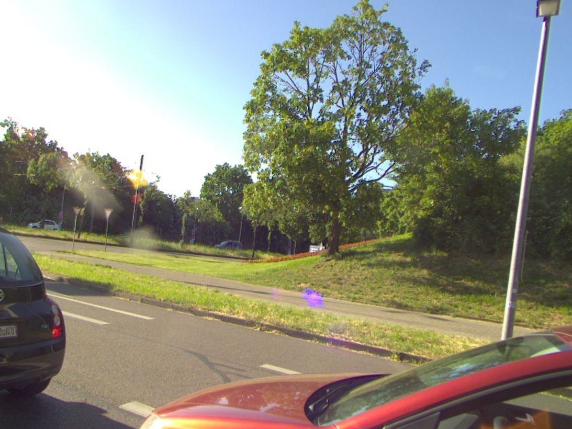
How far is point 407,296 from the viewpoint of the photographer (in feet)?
60.5

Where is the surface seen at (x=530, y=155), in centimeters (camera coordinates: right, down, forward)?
(429, -98, 1015)

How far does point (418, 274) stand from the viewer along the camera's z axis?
2051 cm

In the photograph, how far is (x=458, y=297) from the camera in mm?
17840

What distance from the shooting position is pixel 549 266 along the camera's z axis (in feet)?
64.7

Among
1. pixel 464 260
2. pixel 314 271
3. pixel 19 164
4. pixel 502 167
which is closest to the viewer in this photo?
pixel 464 260

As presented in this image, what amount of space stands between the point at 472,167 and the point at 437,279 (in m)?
4.74

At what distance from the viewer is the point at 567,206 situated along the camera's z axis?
2022cm

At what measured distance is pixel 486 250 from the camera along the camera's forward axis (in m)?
21.3

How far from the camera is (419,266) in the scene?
21376 mm

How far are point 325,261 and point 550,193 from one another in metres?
9.11

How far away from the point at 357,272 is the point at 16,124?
6649 cm

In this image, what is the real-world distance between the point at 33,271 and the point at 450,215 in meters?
20.7

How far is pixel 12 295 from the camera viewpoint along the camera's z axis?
12.0 feet

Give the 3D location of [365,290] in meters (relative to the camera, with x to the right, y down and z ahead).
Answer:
(2.84, 2.69, 19.51)

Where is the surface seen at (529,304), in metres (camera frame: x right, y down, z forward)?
(7.31, 2.69, 17.01)

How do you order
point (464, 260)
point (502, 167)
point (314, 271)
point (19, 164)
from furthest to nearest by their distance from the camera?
point (19, 164), point (502, 167), point (314, 271), point (464, 260)

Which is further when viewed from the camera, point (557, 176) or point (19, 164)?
point (19, 164)

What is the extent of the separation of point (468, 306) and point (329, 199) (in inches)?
346

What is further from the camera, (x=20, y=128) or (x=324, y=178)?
(x=20, y=128)

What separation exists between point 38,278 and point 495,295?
16.5m

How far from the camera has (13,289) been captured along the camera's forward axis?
12.1 feet
